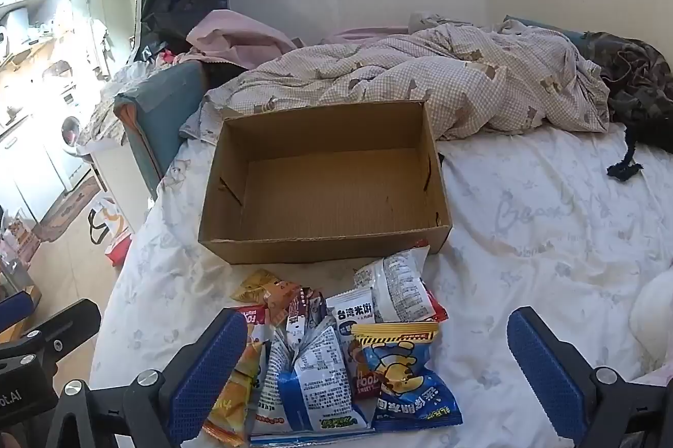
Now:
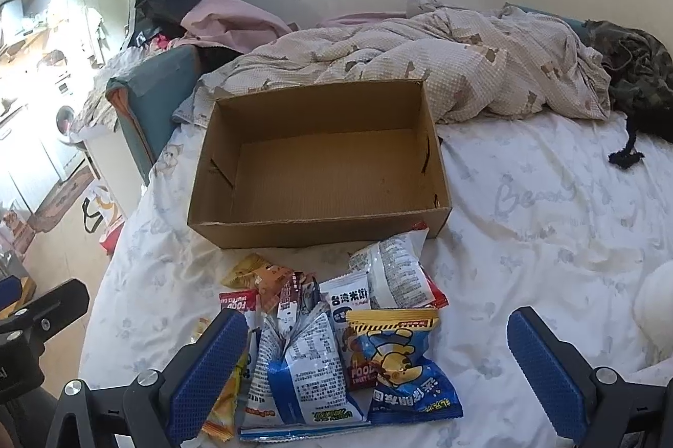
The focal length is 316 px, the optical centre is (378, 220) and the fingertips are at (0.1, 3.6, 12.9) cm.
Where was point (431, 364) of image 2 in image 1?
[432, 375]
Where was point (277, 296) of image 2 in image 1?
[285, 310]
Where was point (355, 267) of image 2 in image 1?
[359, 283]
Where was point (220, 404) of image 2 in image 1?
[231, 411]
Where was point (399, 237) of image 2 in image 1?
[402, 254]
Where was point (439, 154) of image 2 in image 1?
[439, 173]
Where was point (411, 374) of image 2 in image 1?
[412, 383]
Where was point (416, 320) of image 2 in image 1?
[417, 333]
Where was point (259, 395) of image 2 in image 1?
[269, 403]
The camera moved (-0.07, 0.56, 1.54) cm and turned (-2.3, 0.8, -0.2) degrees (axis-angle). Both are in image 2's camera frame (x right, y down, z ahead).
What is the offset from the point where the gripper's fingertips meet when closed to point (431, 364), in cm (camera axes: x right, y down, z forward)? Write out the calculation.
In image 1: (432, 375)
Lens distortion: too large to triangulate
Depth ~ 22.8 cm
Right of the camera ~ 4.2 cm
Down from the camera ~ 11.4 cm
From the fingertips = (right, down, depth) - fingertips = (4.2, 11.4, 22.8) - (0.1, 3.6, 12.9) = (4.1, 7.8, 9.9) cm
Would closing now pinch that exact spot? no
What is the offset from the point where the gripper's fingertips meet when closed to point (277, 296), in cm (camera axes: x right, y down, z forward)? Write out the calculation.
In image 1: (285, 310)
Lens distortion: small
Corrected for the turn = (285, 310) rotated by (2.3, -0.8, 0.2) degrees = (281, 296)
Disparity in x = 281 - 277 = 4 px, too small to triangulate
Depth ~ 29.8 cm
Right of the camera ~ -10.0 cm
Down from the camera ~ 7.6 cm
From the fingertips = (right, down, depth) - fingertips = (-10.0, 7.6, 29.8) - (0.1, 3.6, 12.9) = (-10.1, 4.0, 16.9) cm
Would closing now pinch that exact spot? no
